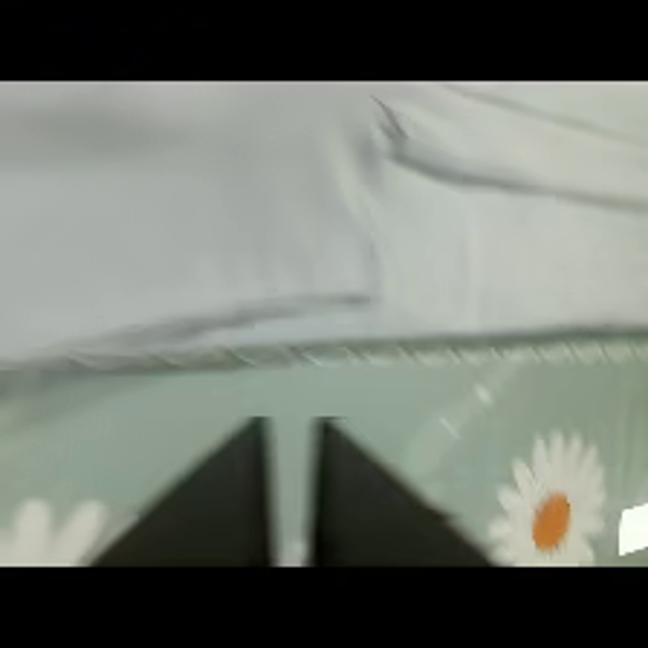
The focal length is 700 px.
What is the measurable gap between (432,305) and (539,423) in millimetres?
118

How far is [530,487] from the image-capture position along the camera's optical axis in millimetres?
419

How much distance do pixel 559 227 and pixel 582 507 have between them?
18.3cm

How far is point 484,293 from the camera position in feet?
1.259

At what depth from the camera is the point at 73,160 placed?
25.3cm

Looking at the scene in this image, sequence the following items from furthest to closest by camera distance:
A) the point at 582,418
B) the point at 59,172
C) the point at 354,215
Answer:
the point at 582,418 > the point at 354,215 > the point at 59,172

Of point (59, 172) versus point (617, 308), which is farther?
point (617, 308)

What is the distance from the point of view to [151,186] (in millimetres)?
270

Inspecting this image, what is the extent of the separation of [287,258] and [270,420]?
0.238ft

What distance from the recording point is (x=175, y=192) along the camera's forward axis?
276mm

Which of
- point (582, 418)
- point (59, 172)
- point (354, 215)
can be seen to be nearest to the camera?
point (59, 172)

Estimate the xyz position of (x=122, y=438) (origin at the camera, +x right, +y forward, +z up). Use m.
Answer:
(-0.070, 0.271, -0.040)

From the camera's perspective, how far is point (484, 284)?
0.383 meters

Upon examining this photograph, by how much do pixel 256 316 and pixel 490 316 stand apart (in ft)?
0.497

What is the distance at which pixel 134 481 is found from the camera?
0.275m

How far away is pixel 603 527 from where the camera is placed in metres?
0.468

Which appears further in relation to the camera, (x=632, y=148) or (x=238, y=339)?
(x=632, y=148)

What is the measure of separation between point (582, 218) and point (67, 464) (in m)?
0.334

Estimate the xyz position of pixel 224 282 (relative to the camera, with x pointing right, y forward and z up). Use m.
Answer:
(-0.033, 0.292, 0.022)

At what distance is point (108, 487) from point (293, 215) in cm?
13.9

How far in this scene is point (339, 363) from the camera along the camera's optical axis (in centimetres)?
33.0

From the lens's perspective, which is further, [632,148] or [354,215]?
[632,148]

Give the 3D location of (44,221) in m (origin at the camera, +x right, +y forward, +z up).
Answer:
(-0.092, 0.249, 0.041)
